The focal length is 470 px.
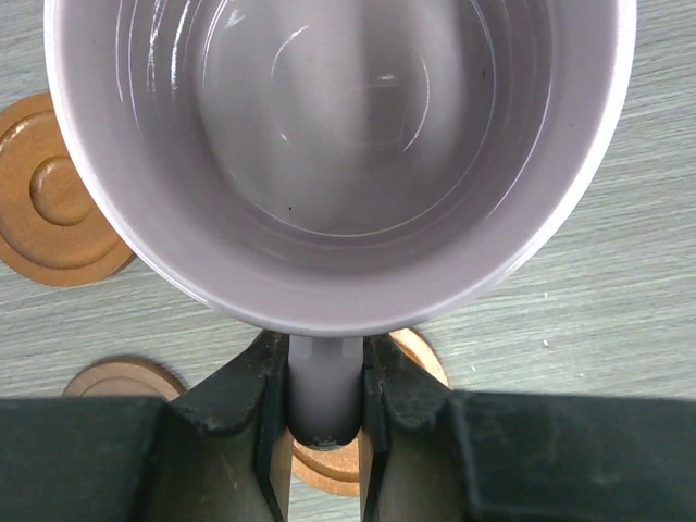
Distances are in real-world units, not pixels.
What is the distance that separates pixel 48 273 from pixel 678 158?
1.171ft

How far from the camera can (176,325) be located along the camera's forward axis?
276 mm

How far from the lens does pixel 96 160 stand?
0.081 m

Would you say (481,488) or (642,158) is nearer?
(481,488)

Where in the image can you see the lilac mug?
(338, 141)

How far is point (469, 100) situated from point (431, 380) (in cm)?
9.0

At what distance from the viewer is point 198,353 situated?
27.7 centimetres

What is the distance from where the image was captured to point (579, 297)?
0.266m

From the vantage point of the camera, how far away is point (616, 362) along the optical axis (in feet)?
0.882

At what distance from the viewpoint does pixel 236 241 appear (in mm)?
109

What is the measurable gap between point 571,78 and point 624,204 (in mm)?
215

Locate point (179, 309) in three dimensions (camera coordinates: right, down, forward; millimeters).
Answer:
(-100, 29, 275)

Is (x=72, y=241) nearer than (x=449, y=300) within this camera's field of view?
No

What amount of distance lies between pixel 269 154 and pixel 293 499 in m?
0.222

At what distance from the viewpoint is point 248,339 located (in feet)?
0.902

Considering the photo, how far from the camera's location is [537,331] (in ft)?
0.881

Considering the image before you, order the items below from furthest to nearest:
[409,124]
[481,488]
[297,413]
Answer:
[409,124] → [297,413] → [481,488]

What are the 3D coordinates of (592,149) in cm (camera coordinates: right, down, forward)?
(3.8, -1.7, 7.5)
